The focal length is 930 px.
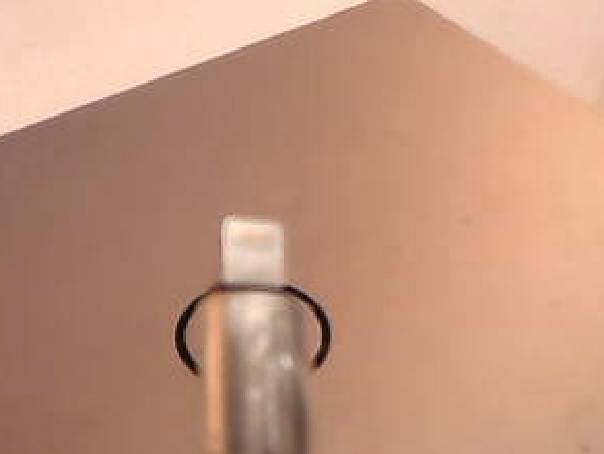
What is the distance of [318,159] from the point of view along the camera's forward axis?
30.2cm

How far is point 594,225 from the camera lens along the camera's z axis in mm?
283

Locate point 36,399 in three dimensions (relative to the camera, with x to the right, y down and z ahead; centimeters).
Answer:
(-6.4, 4.1, 22.8)

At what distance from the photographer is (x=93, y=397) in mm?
229

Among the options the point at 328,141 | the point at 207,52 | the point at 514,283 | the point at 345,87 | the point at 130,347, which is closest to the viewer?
the point at 130,347

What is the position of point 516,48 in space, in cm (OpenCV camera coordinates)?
(9.1, -7.6, 39.8)

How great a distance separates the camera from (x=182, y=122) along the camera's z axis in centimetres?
31.3

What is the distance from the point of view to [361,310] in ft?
0.831

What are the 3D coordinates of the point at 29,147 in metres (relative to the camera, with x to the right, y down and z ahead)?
(-0.084, -0.024, 0.300)

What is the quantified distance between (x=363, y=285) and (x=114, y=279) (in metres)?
0.068

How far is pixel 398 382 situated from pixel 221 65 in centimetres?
15.2

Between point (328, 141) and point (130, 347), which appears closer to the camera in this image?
point (130, 347)

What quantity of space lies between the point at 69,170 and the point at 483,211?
0.127 meters

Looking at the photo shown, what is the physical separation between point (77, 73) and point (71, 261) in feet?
0.413

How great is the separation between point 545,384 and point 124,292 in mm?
114

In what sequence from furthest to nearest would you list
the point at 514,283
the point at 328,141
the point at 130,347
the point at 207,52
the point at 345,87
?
the point at 207,52, the point at 345,87, the point at 328,141, the point at 514,283, the point at 130,347

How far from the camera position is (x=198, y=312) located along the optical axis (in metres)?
0.250

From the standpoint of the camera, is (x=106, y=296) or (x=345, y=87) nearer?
(x=106, y=296)

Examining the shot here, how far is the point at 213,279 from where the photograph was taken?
0.260 metres

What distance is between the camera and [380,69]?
13.48 inches

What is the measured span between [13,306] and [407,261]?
0.353ft

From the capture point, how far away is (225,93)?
326mm
